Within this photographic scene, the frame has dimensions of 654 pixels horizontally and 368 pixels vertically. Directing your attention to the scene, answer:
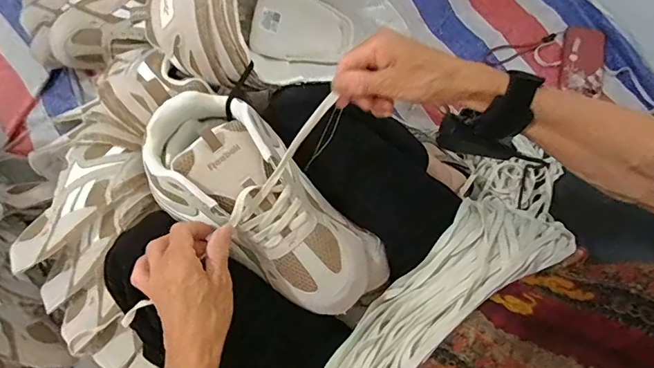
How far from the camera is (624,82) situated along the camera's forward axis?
0.818 metres

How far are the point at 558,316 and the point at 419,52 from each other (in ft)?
0.740

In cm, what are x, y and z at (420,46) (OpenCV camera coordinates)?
(7.7, -11.4, 36.3)

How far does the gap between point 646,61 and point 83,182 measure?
0.947 m

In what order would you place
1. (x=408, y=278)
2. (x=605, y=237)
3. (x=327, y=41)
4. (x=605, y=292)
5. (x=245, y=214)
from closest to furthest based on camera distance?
1. (x=605, y=292)
2. (x=245, y=214)
3. (x=408, y=278)
4. (x=327, y=41)
5. (x=605, y=237)

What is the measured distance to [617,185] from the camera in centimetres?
35.3

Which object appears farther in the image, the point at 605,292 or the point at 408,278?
the point at 408,278

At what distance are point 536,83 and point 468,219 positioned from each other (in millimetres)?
153

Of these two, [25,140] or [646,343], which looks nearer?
[646,343]

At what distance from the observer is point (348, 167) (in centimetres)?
47.0

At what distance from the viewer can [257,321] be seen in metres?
0.462

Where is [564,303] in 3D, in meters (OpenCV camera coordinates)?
(0.171, 0.086, 0.316)

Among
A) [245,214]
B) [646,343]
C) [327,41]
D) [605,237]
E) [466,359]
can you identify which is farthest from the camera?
[605,237]

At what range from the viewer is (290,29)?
53.4 centimetres

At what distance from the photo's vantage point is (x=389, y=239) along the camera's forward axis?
47.1cm

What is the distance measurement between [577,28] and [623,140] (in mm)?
611

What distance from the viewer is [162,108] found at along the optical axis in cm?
41.7

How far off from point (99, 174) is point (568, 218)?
2.243 ft

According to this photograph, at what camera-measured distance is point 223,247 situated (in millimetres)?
385

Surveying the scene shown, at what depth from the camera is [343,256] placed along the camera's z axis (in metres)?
0.425

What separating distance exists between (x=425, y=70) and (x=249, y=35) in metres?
0.252

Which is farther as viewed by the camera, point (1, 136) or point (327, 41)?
point (1, 136)

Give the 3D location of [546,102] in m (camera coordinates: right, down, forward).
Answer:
(0.176, -0.065, 0.351)
